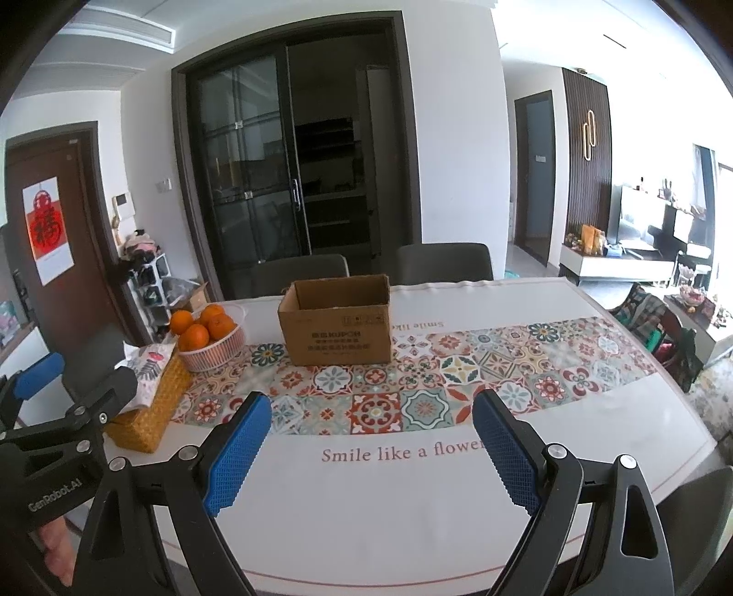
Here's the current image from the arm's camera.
Q1. What distance separates the cardboard box at (332, 321) from the camera, in inches? Answer in JSON.
A1. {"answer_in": 22.3}

Q2. Tell me how far into the scene the woven tissue box at (149, 429) sits, measured from the camera. Report lengths in inches. Answer in JSON.
A2. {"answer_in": 16.2}

Q3. Estimate the cardboard box at (332, 321)'s real width, not how big it looks in the image. Report lengths in inches. Answer in JSON.
A3. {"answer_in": 8.9}

